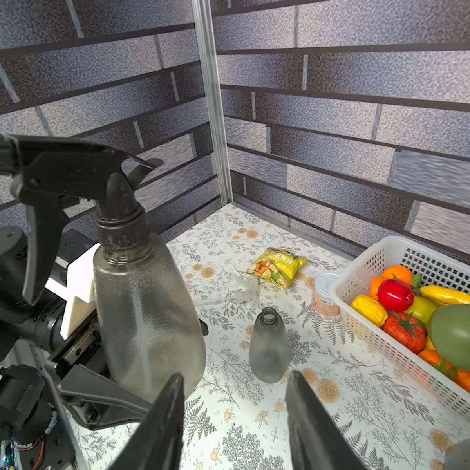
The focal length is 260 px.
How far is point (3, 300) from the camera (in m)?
0.23
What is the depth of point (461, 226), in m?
0.55
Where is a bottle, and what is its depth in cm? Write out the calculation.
Location: (269, 340)
Endpoints: (250, 345), (289, 345)
Span in the image = 289 - 250 = 39 px
Real span ≈ 6.9 cm
Distance from the camera = focal length × real span / span in the image = 260 × 6.9 / 39 = 46.0 cm
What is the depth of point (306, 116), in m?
0.69
